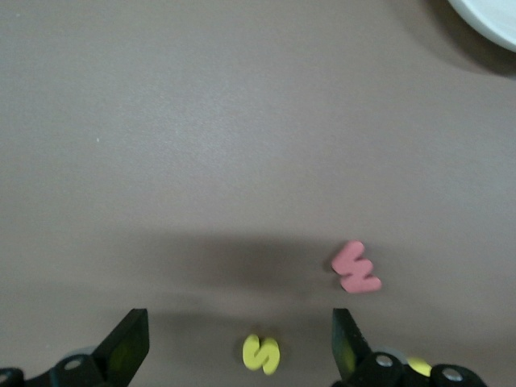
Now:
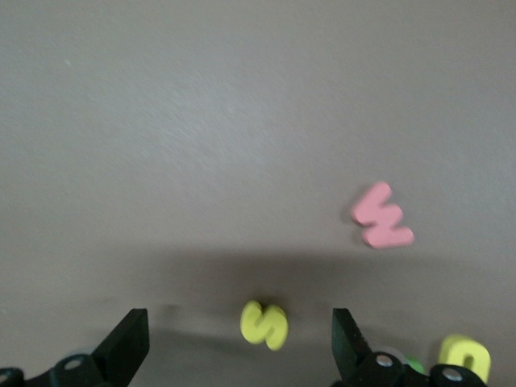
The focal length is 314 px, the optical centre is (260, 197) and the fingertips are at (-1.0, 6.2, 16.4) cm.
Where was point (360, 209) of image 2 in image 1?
[339, 262]
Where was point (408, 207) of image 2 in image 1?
[377, 262]
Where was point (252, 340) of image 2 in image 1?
[251, 367]
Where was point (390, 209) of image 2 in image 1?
[363, 262]
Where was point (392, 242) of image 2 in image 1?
[364, 288]
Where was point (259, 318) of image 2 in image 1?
[257, 349]
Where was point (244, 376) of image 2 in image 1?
out of view
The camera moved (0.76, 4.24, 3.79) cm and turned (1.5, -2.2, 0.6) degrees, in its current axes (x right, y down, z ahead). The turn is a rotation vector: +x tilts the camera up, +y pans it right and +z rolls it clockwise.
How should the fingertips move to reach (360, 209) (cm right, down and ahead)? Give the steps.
Match in image 1: (339, 262)
Lens distortion: small
Corrected for the turn = (339, 262) rotated by (-1.5, 2.2, -0.6) degrees = (353, 270)
Disparity in y = 270 - 209 = 61 px
Pixels from centre = 270 - 197 = 73 px
Depth = (focal length * move down - pixels from centre * move ahead) / disparity = (314 * 4.24 - 73 * 3.79) / 61 = (1331.36 - 276.67) / 61 = 1054.69 / 61 = 17.3 cm
Right of the camera = (x - centre x) * depth / focal length = (360 - 260) * 17.3 / 314 = 5.5 cm
Down from the camera = (y - centre y) * depth / focal length = (209 - 197) * 17.3 / 314 = 0.7 cm
From the fingertips = (right, down, depth) - fingertips = (5.5, 0.7, 17.3) - (-1.0, 6.2, 16.4) = (6.5, -5.5, 0.9) cm
Between the fingers? no
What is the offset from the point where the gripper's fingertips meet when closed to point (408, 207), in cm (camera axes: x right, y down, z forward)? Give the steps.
Match in image 1: (377, 262)
Lens distortion: small
Corrected for the turn = (377, 262) rotated by (-1.5, 2.2, -0.6) degrees = (392, 270)
Disparity in y = 270 - 207 = 63 px
Pixels from centre = 270 - 197 = 73 px
Depth = (focal length * move down - pixels from centre * move ahead) / disparity = (314 * 4.24 - 73 * 3.79) / 63 = (1331.36 - 276.67) / 63 = 1054.69 / 63 = 16.7 cm
Right of the camera = (x - centre x) * depth / focal length = (408 - 260) * 16.7 / 314 = 7.9 cm
Down from the camera = (y - centre y) * depth / focal length = (207 - 197) * 16.7 / 314 = 0.5 cm
From the fingertips = (right, down, depth) - fingertips = (7.9, 0.5, 16.7) - (-1.0, 6.2, 16.4) = (8.9, -5.7, 0.3) cm
Between the fingers? no
